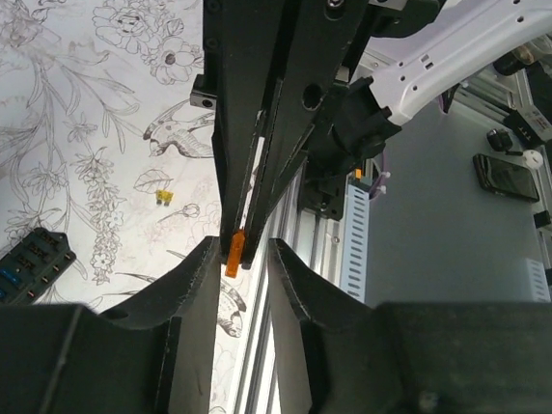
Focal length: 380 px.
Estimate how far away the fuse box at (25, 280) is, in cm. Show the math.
Real span ~ 5.2 cm
Edge pixels: (3, 257), (40, 297)
Apparent span = sqrt((40 - 3)**2 + (297 - 257)**2) = 54 px
Depth = focal length * real span / apparent span = 380 * 5.2 / 54 = 36.6 cm
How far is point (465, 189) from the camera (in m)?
0.681
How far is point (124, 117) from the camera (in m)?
0.494
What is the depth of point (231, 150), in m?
0.155
